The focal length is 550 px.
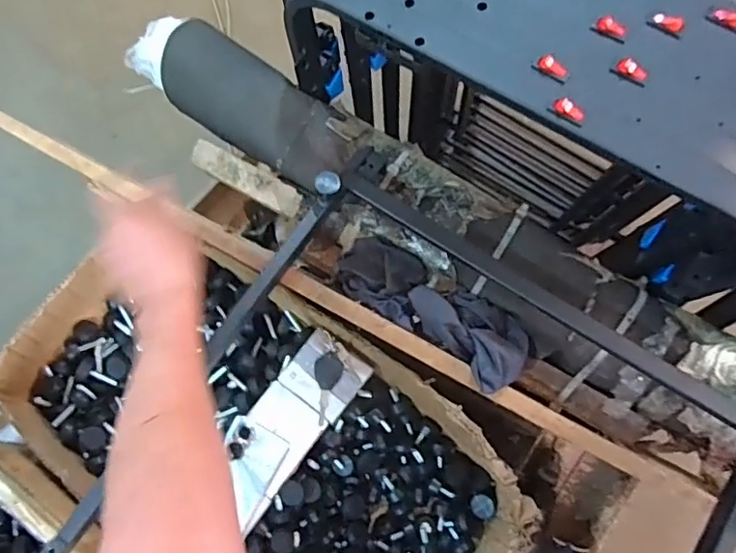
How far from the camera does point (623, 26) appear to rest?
1.605 ft

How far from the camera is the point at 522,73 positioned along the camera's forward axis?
46.8 cm

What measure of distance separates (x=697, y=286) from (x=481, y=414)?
0.31m

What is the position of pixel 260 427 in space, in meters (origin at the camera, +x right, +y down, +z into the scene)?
(-0.131, 0.181, 0.642)

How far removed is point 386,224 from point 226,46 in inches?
12.34

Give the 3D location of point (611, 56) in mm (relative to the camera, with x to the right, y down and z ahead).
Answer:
(194, -177, 480)

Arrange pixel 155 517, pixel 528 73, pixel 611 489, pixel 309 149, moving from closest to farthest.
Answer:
1. pixel 155 517
2. pixel 528 73
3. pixel 309 149
4. pixel 611 489

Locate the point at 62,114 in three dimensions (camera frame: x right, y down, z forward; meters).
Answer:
(-0.933, -0.490, 1.601)

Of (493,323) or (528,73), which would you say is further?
(493,323)

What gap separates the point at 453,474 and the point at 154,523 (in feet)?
1.42

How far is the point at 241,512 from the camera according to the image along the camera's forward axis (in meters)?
0.60

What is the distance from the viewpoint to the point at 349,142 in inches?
25.43

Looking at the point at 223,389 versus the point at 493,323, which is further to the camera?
the point at 223,389

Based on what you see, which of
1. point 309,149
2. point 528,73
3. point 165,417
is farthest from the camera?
point 309,149

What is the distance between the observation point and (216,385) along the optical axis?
69.5 cm

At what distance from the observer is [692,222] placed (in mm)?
552

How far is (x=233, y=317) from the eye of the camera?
546 millimetres

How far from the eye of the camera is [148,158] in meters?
1.69

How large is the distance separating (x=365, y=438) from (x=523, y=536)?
0.670 ft

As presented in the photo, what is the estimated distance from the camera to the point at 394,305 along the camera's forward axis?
609 mm

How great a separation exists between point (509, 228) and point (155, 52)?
51.4 cm

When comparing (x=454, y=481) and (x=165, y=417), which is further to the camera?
(x=454, y=481)

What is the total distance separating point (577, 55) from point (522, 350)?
286 millimetres
